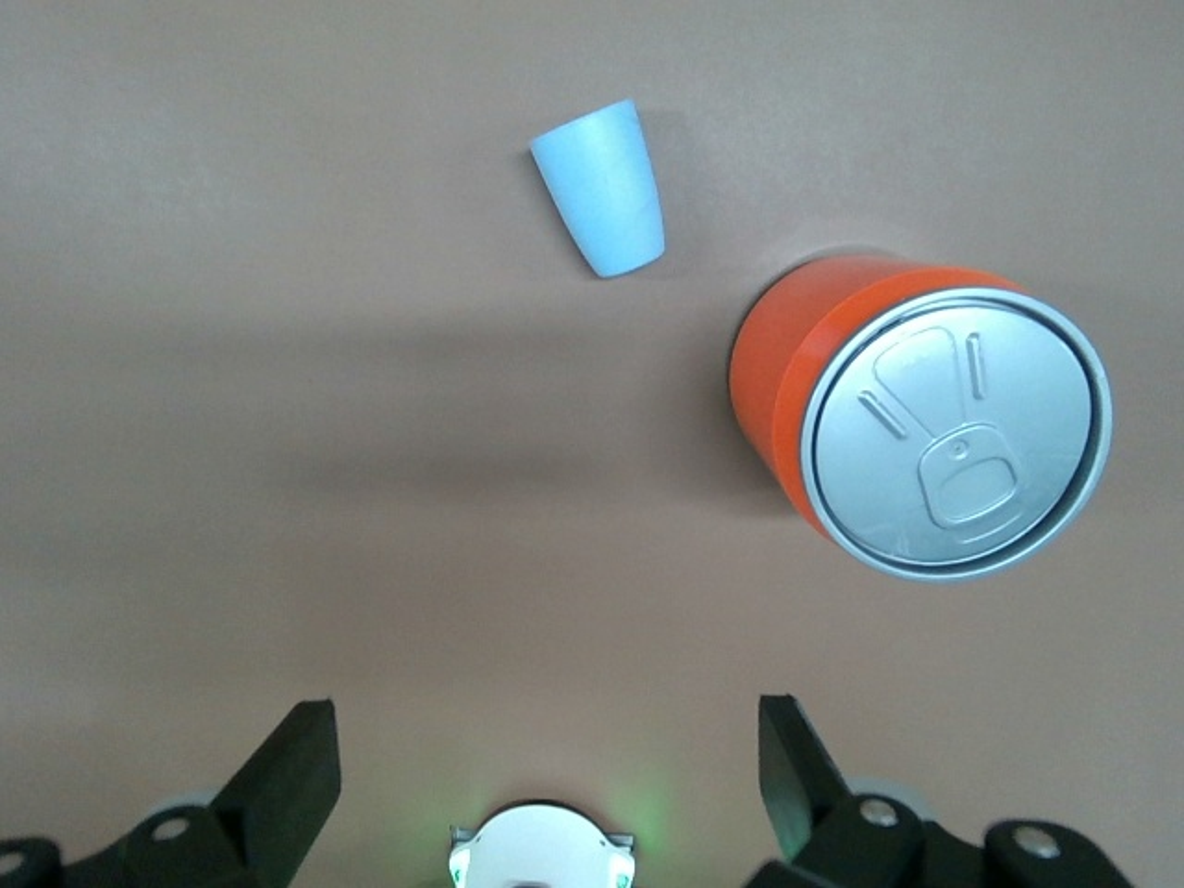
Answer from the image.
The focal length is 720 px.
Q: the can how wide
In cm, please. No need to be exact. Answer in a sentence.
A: The breadth of the can is about 16cm.
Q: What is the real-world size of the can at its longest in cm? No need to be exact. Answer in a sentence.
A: The estimate for the length of the can is 25cm.
